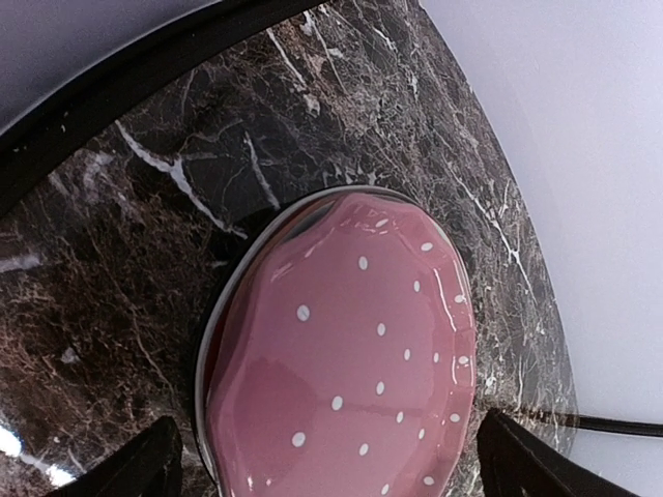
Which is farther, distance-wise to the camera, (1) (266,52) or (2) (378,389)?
(1) (266,52)

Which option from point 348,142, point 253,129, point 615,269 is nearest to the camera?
point 253,129

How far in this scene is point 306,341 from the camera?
5.37 inches

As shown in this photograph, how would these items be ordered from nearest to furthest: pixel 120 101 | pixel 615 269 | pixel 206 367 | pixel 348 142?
pixel 206 367 → pixel 120 101 → pixel 348 142 → pixel 615 269

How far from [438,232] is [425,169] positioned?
108mm

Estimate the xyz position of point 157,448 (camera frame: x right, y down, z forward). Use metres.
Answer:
(-0.044, 0.053, 0.078)

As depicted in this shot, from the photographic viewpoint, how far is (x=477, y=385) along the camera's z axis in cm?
32.9

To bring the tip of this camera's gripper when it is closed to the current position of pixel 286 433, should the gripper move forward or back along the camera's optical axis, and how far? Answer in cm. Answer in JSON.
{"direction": "forward", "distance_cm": 3.1}

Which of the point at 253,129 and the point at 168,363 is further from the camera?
the point at 253,129

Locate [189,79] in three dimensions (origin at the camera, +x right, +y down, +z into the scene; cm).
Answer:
(-7.3, -9.3, 16.9)

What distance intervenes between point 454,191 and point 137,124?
27.2 centimetres

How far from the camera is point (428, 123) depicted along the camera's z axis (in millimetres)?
300

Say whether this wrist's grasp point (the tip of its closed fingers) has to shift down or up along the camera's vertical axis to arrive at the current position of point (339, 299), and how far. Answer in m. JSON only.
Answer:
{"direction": "up", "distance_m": 0.032}

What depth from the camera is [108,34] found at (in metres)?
0.15

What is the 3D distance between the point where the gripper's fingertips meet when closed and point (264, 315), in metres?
0.05

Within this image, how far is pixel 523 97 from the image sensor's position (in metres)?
0.36

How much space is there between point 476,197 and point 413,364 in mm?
221

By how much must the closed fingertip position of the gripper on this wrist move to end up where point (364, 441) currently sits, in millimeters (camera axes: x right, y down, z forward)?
(18, 39, 62)

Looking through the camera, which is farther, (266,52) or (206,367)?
(266,52)

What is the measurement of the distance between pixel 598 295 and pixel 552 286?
0.296 ft

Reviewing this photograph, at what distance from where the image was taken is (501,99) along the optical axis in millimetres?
381

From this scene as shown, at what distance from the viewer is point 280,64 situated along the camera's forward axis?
206mm

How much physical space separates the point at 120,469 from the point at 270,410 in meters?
0.07

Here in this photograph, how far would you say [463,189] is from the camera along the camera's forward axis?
12.93 inches

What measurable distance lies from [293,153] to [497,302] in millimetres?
288

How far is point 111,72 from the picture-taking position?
14.7 cm

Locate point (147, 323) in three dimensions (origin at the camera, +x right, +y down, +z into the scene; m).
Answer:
(-0.082, 0.035, 0.151)
